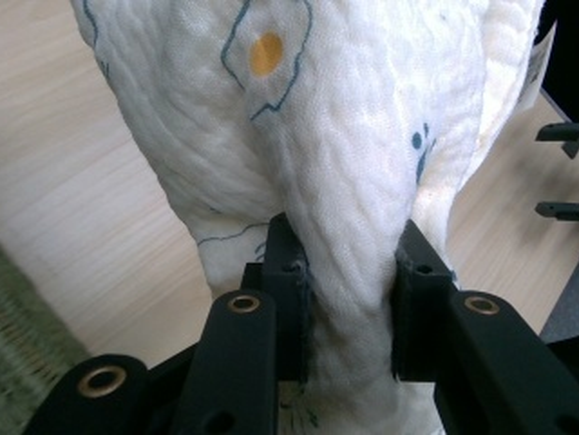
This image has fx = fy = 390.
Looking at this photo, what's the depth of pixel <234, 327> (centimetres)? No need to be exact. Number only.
6
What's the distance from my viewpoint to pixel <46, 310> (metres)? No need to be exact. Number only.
0.25
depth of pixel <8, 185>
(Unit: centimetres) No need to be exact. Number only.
26
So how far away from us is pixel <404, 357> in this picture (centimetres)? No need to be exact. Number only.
8
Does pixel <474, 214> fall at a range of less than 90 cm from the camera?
yes
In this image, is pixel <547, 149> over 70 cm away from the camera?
no
